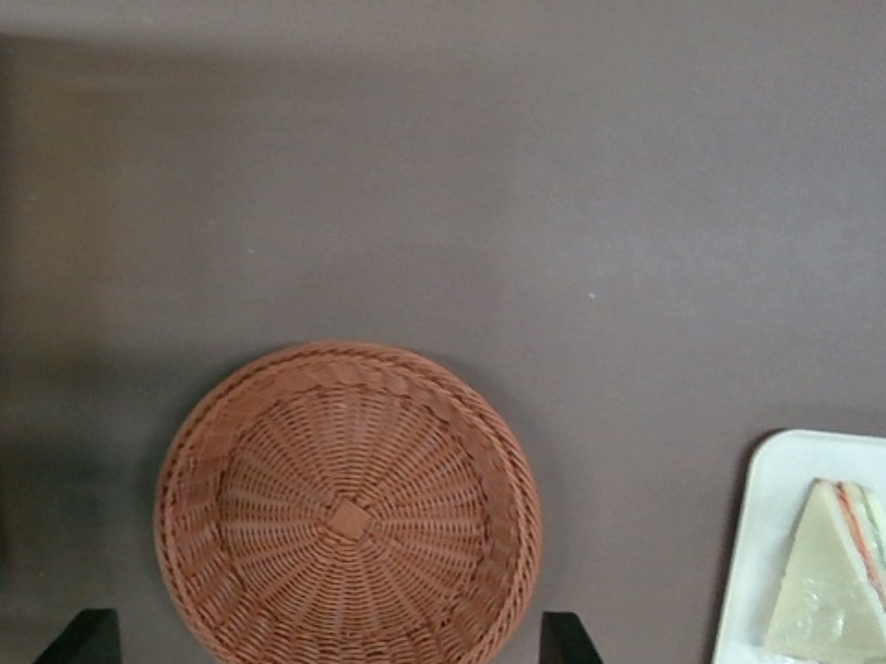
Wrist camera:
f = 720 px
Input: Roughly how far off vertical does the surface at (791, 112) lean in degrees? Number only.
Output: 90
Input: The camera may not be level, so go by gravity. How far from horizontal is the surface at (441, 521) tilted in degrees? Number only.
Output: 1
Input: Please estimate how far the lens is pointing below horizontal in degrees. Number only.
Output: 86
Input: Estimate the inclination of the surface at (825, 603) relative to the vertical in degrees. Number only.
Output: 85
